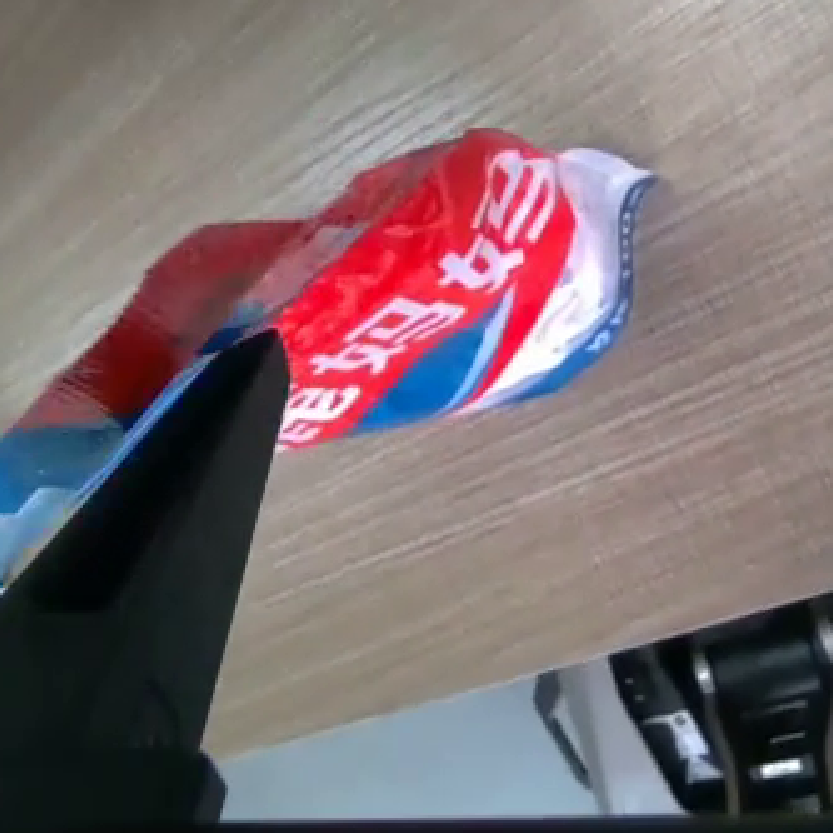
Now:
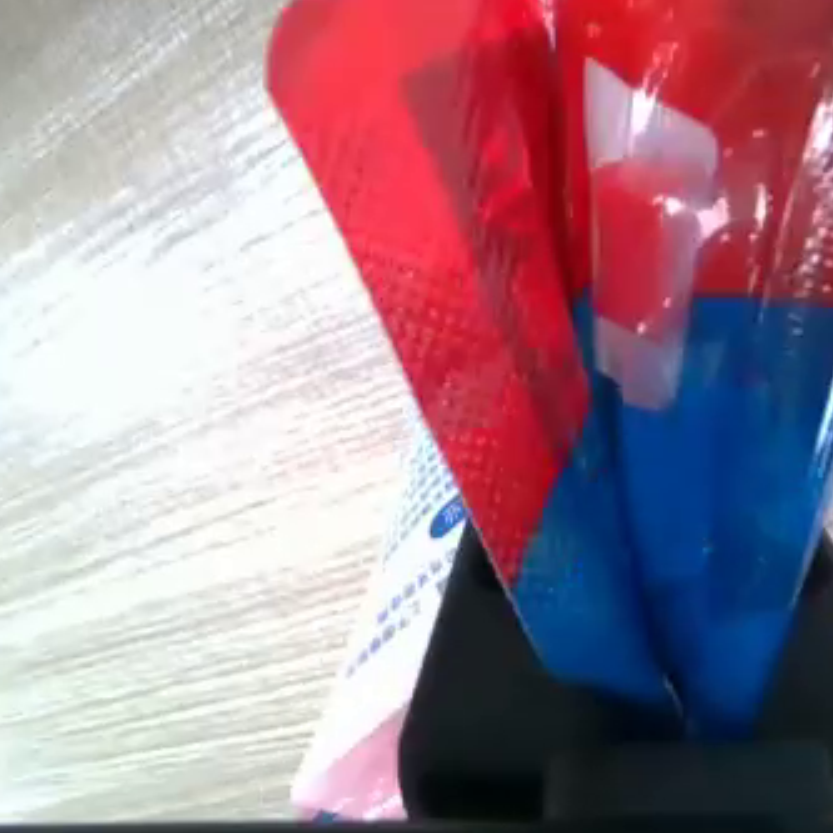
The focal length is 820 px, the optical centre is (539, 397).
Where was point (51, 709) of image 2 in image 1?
hidden
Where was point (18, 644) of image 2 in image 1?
hidden
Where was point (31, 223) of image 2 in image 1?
[65, 228]
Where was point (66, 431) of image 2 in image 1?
hidden
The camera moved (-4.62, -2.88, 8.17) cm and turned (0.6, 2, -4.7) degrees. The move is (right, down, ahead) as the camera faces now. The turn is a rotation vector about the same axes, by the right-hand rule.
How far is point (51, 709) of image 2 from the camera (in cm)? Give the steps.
Same point in image 1: hidden, so can't triangulate
Depth by eye ≈ 27.8 cm
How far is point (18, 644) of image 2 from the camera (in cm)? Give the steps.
Same point in image 1: hidden, so can't triangulate
Depth by eye ≈ 27.4 cm
